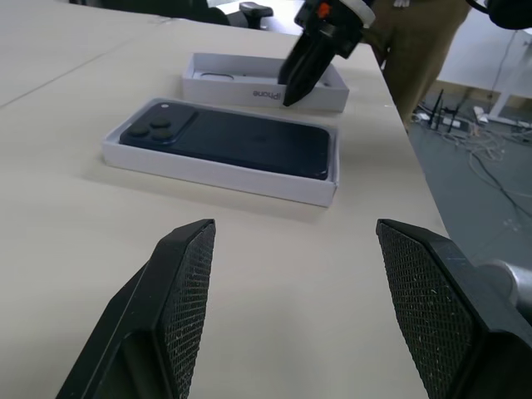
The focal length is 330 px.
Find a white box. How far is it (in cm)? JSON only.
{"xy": [298, 189], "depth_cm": 22.7}
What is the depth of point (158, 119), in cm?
25.1
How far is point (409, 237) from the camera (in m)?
0.083
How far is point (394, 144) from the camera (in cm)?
33.4
